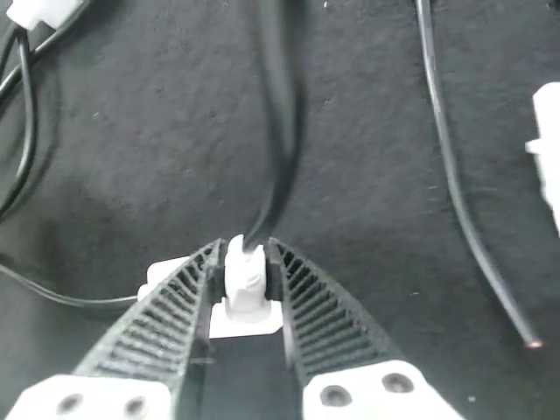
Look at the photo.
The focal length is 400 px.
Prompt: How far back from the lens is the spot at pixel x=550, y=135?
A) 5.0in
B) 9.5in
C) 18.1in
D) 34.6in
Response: A) 5.0in

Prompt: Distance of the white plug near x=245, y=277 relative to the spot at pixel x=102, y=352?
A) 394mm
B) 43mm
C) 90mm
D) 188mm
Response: B) 43mm

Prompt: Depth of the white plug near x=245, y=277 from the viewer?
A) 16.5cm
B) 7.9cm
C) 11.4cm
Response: C) 11.4cm

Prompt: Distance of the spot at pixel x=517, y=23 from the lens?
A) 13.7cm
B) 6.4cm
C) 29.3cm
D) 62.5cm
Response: A) 13.7cm

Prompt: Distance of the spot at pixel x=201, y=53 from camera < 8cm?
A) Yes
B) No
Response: B) No

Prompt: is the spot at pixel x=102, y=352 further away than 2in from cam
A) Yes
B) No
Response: A) Yes

